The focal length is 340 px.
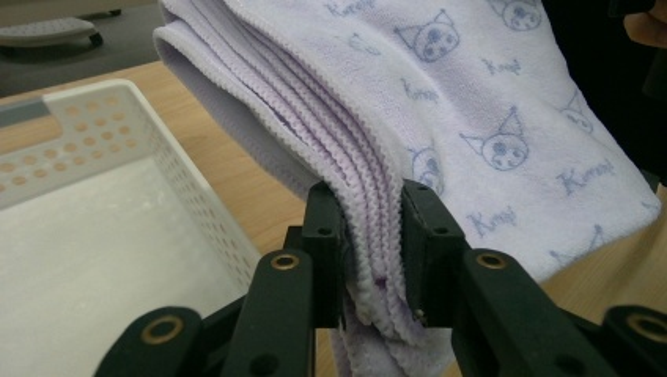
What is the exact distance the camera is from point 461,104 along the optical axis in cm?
15.3

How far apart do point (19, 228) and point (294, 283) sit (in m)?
0.337

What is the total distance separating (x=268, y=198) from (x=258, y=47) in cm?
23.7

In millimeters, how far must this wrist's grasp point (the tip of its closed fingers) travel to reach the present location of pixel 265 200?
226

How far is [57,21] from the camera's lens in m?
1.492

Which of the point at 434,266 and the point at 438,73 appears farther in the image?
the point at 438,73

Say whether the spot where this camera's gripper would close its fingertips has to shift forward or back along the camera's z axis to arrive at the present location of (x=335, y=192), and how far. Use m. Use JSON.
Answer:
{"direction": "back", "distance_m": 0.020}

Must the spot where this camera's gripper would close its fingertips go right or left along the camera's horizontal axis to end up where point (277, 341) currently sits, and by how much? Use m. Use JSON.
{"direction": "left", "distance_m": 0.018}

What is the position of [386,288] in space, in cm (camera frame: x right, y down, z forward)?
(1.4, 2.7, 9.1)

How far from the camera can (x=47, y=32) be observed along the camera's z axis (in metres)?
1.440

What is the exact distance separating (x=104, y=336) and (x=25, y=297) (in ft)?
0.235

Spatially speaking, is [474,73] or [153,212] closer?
[474,73]

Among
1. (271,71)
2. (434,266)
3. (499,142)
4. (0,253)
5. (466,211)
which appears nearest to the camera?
(434,266)

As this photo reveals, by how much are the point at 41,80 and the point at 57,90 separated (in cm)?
131.9

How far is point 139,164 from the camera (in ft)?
1.118

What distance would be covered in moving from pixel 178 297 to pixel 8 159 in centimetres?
18.3

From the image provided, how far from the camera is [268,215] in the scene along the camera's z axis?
0.315m

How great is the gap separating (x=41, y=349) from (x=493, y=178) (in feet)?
0.970

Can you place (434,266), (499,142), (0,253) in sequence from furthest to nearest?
(0,253) > (499,142) > (434,266)

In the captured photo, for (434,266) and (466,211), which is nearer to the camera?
(434,266)

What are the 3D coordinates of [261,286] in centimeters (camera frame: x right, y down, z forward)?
(-1.3, 1.8, 6.3)

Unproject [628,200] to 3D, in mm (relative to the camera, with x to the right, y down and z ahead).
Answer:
(126, 5, 145)

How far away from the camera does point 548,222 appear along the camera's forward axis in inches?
5.33

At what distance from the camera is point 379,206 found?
0.094 metres

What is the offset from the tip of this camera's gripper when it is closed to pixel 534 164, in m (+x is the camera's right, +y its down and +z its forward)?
(0.077, -0.018, 0.034)

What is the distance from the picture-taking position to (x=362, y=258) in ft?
0.299

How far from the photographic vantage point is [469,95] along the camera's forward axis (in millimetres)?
153
